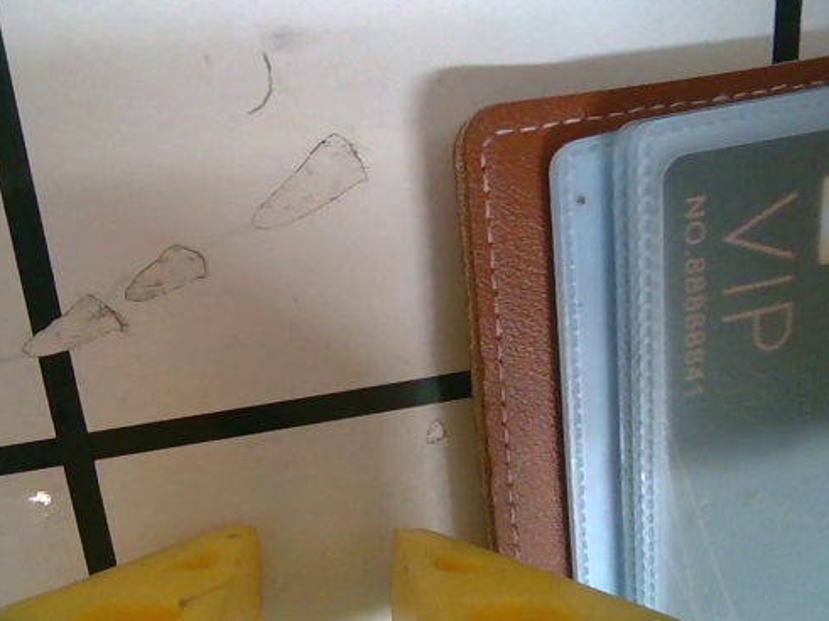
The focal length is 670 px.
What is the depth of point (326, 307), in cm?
8.6
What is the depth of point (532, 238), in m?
0.08
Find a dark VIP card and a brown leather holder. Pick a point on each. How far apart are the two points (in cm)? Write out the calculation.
Dark VIP card: pixel (760, 215), depth ≈ 7.9 cm
Brown leather holder: pixel (509, 142), depth ≈ 7.7 cm
Gap in the image plane ≈ 3.2 cm
Depth gap = 7.9 - 7.7 = 0.2 cm
Total distance = √(gap in the image plane² + depth gap²) = √(3.2² + 0.2²) = 3.2 cm
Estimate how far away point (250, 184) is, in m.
0.08
